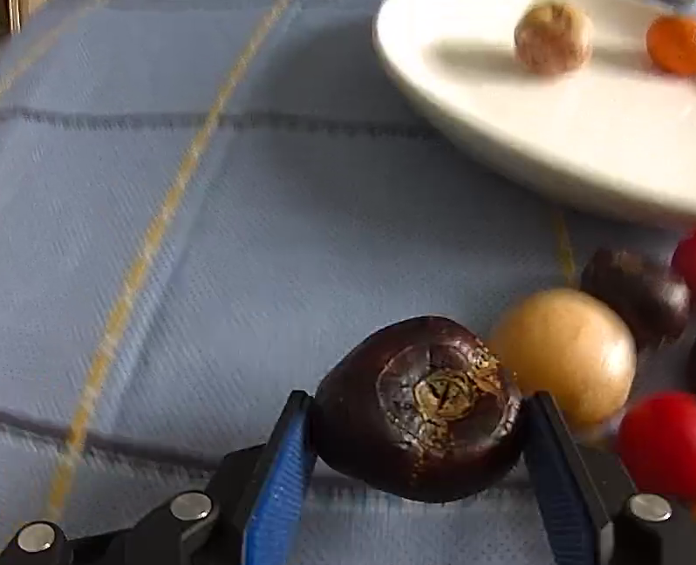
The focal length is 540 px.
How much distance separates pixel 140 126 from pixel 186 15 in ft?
0.483

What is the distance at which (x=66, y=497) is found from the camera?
134 mm

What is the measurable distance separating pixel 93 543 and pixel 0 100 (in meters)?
0.298

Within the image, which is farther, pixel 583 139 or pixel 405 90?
pixel 583 139

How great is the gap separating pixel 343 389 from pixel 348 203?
0.111m

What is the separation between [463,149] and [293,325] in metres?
0.106

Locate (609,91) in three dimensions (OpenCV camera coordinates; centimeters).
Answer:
(14.6, -10.9, 26.5)

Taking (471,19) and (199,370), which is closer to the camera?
(199,370)

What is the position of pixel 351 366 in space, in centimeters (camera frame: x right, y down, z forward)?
(0.1, 1.8, 11.6)

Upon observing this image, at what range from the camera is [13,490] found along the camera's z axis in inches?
5.24

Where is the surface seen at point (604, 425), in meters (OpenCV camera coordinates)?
(0.077, 0.045, 0.146)

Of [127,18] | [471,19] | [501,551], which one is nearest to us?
[501,551]

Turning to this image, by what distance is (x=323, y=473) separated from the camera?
142 millimetres

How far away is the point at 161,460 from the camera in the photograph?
0.472 feet

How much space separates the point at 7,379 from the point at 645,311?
0.211m

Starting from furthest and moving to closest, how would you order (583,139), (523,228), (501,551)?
(583,139), (523,228), (501,551)

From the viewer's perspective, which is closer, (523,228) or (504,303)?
(504,303)

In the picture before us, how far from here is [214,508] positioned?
0.261ft

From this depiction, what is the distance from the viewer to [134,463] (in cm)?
14.3

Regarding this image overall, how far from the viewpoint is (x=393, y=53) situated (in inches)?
8.71

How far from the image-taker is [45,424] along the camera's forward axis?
0.489 feet

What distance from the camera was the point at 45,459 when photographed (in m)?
0.141

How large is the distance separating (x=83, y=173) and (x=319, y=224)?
0.119m
